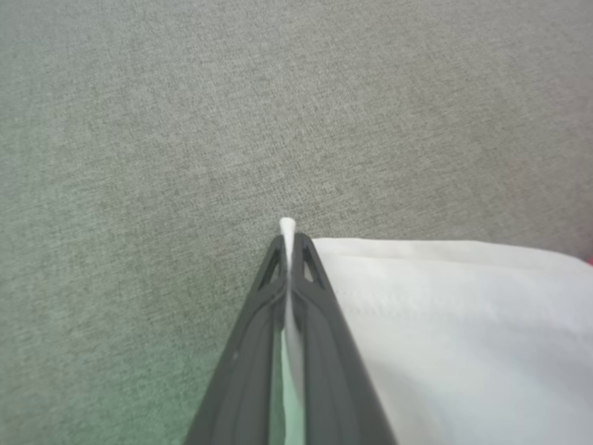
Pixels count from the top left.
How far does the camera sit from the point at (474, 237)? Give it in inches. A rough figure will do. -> around 5 in
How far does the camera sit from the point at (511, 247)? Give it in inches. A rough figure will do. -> around 5 in
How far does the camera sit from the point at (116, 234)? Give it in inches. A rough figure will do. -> around 4 in
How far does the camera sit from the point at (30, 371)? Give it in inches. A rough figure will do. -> around 3 in
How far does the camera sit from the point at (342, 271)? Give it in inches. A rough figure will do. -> around 4 in
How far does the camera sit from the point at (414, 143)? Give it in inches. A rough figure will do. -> around 5 in
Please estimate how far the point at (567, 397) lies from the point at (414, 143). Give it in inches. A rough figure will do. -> around 4 in
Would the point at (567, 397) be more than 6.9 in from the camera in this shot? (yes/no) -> no
